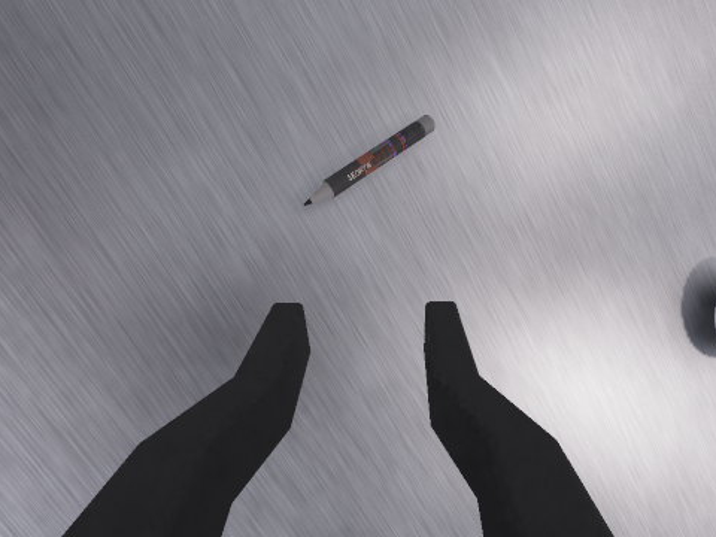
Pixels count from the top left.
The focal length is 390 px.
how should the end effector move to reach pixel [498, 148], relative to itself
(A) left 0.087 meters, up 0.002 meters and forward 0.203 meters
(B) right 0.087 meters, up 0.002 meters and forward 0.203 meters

(B) right 0.087 meters, up 0.002 meters and forward 0.203 meters

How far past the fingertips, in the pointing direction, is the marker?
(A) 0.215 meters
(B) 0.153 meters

(B) 0.153 meters

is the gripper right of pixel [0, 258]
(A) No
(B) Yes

(B) Yes

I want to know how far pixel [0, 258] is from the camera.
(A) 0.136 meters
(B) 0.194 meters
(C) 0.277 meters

(B) 0.194 meters

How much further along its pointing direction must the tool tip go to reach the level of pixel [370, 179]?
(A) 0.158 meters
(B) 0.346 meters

(A) 0.158 meters

